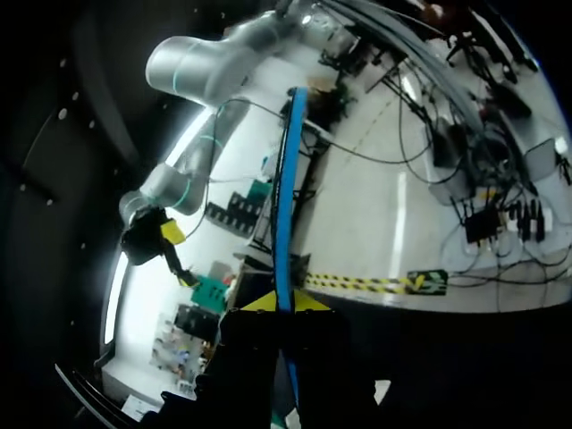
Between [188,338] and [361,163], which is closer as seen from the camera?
[361,163]

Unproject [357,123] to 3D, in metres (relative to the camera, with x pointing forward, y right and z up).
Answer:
(2.600, 1.121, 1.527)

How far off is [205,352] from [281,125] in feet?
15.037

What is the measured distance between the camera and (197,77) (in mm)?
204

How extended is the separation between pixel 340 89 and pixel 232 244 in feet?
13.143

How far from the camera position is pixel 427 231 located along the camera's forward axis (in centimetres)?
93.1

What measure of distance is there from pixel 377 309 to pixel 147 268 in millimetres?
3281

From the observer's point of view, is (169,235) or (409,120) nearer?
(169,235)

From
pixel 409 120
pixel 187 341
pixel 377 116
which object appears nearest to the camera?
pixel 409 120

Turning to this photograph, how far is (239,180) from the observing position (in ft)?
10.429

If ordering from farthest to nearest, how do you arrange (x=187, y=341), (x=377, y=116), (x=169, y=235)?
(x=187, y=341)
(x=377, y=116)
(x=169, y=235)

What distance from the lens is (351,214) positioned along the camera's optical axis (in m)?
1.907

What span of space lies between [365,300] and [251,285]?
186.9cm

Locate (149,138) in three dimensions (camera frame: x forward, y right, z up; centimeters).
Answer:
(247.5, -244.0, 144.4)

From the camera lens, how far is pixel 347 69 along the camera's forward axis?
3.707m

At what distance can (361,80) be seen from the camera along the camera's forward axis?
3.132 meters

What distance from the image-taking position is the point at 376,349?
22.7 centimetres

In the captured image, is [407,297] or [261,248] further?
[261,248]

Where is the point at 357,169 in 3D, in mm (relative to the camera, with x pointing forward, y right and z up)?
(2121, 860, 604)

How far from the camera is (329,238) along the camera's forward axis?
213.6cm

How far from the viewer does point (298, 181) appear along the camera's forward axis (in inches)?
142.81

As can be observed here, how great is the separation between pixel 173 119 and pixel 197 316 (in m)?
3.381

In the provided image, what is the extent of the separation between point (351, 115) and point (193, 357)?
506.2cm
